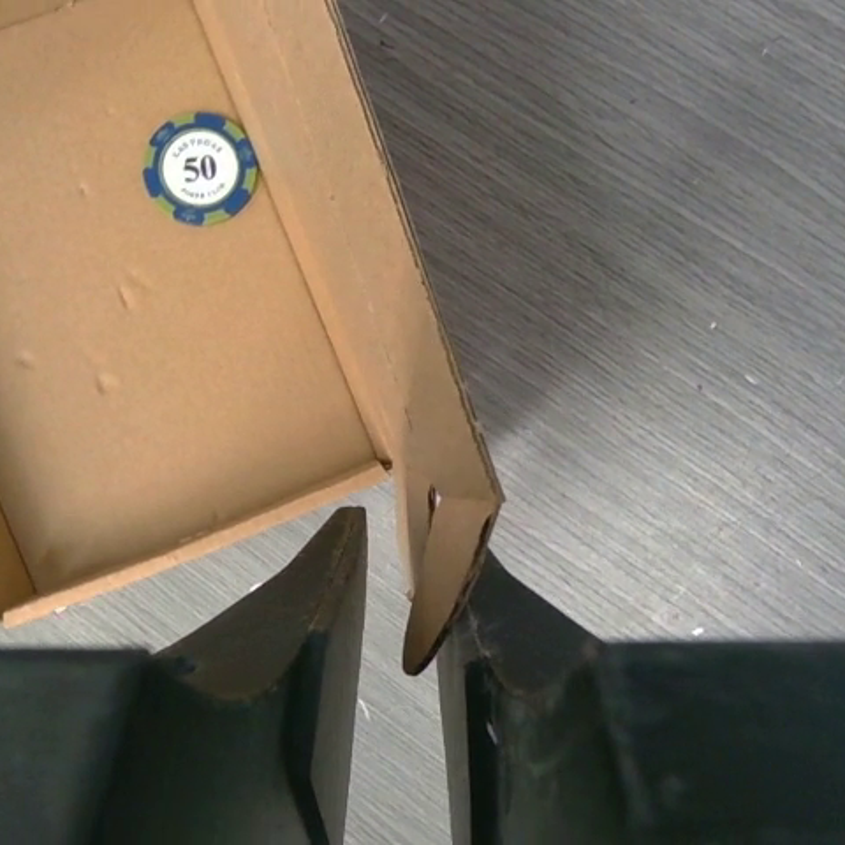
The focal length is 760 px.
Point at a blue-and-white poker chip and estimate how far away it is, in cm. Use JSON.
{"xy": [198, 162], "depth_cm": 25.2}
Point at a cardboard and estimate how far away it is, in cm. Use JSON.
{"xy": [168, 377], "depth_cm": 25.3}
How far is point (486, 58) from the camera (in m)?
0.249
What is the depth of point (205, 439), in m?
0.254
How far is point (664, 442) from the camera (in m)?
0.260
